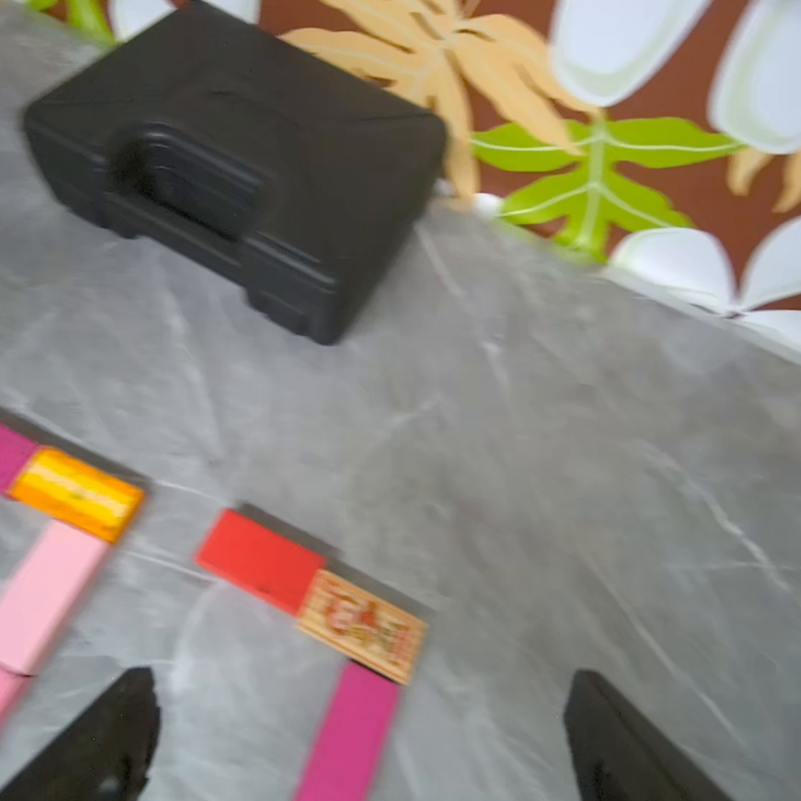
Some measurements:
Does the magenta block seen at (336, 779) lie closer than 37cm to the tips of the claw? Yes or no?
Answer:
yes
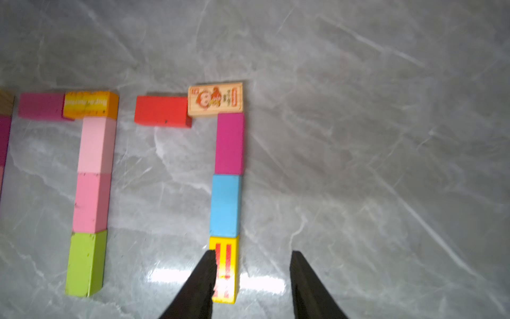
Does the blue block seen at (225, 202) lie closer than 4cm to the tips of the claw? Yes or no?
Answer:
no
